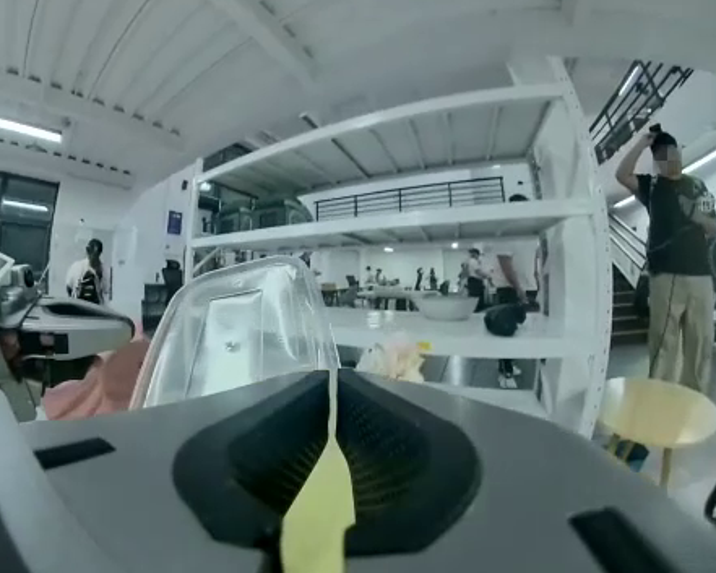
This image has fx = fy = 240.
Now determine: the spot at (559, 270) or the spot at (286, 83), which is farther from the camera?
The spot at (286, 83)
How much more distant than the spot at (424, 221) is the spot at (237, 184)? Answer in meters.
0.62 meters
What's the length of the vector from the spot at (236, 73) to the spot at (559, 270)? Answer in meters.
2.62 meters
